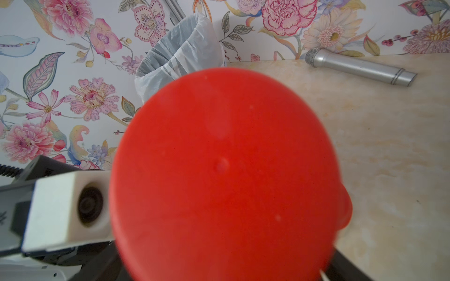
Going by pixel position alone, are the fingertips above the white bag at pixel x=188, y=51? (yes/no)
no
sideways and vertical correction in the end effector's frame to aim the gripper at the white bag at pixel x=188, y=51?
left by 7.2 cm and up by 8.7 cm
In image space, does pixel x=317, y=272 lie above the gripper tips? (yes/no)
no
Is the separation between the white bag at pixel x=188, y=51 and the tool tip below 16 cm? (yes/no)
no
